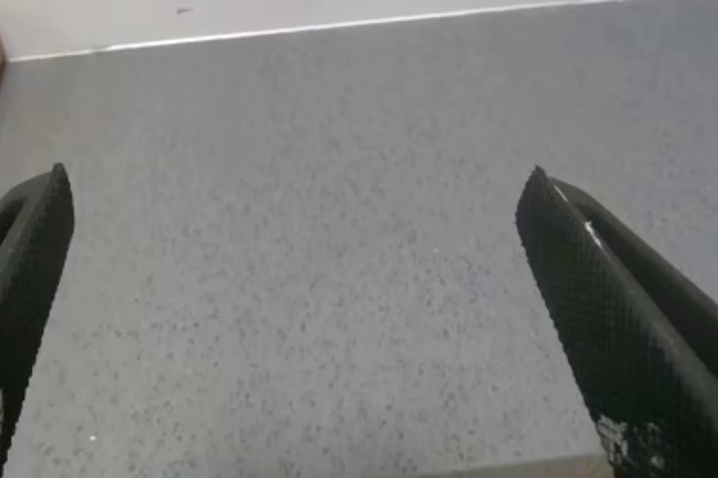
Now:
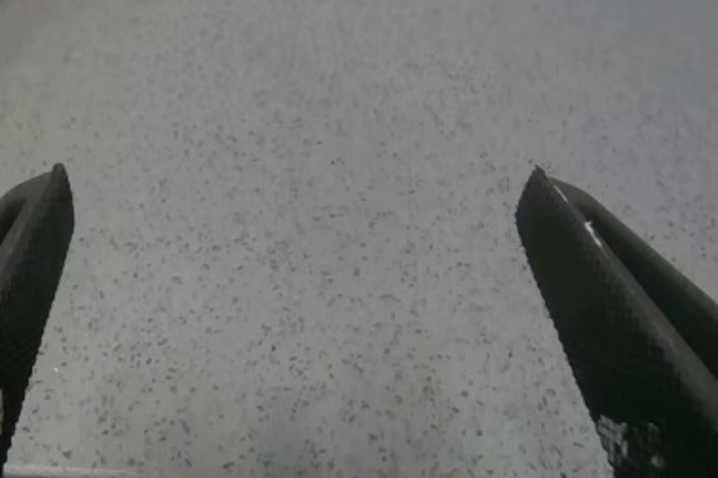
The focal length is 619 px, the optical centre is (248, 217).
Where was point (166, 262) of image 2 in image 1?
[163, 341]
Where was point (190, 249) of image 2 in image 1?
[180, 327]
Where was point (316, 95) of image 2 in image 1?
[260, 182]
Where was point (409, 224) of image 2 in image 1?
[341, 280]
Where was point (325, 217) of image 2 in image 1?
[278, 285]
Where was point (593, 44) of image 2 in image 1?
[477, 97]
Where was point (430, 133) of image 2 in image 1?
[352, 201]
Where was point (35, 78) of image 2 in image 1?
hidden
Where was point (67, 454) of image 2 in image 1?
out of view
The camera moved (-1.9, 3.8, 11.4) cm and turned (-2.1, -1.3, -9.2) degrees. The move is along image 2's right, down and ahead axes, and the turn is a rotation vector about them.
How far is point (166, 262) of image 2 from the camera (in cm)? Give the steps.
In image 1: (163, 341)
Lens distortion: small
Without the rotation = (163, 341) rotated by (2.1, 1.3, 9.2) degrees = (161, 303)
Parallax in y = 303 - 262 = 41 px
Pixels from centre = 303 - 217 = 86 px
Depth = (focal length * move down - pixels from centre * move ahead) / parallax = (619 * 3.8 - 86 * 11.4) / 41 = (2352.2 - 980.4) / 41 = 1371.8 / 41 = 33.5 cm
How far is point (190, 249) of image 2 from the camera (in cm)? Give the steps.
In image 1: (180, 327)
Lens distortion: small
Without the rotation = (180, 327) rotated by (2.1, 1.3, 9.2) degrees = (180, 293)
Parallax in y = 293 - 249 = 44 px
Pixels from centre = 293 - 217 = 76 px
Depth = (focal length * move down - pixels from centre * move ahead) / parallax = (619 * 3.8 - 76 * 11.4) / 44 = (2352.2 - 866.4) / 44 = 1485.8 / 44 = 33.8 cm
